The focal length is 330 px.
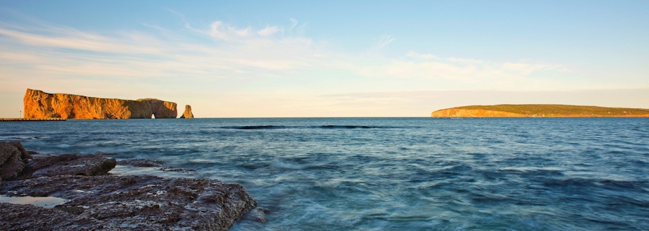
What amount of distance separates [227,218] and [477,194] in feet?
19.5

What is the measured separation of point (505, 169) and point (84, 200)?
40.1 ft

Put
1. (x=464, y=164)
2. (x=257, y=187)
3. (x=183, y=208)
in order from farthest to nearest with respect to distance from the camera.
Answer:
(x=464, y=164)
(x=257, y=187)
(x=183, y=208)

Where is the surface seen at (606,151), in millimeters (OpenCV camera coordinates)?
(14866, 1892, 17656)

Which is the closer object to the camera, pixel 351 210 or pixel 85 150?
pixel 351 210

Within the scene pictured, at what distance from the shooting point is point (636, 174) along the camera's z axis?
1073cm

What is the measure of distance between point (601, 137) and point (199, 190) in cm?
3504

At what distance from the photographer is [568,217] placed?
20.9ft

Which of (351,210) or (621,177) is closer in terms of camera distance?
(351,210)

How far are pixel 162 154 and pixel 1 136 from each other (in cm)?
3012

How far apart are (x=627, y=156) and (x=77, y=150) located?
29.0 meters

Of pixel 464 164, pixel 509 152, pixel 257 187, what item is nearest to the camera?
pixel 257 187

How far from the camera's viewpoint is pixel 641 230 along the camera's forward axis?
565cm

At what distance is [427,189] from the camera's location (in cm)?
879

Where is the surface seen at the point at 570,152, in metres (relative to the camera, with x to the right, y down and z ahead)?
(12.85, 1.91, 17.48)

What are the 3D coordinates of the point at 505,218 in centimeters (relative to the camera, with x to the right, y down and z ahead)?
(343, 195, 636)

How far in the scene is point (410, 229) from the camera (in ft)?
19.0

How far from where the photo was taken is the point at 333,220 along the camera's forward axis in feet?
20.3

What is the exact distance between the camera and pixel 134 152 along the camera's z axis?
18.5m

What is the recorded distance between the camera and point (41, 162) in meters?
9.93

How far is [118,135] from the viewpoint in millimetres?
36188

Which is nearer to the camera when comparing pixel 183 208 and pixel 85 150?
pixel 183 208

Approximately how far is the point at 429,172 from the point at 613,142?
2112cm
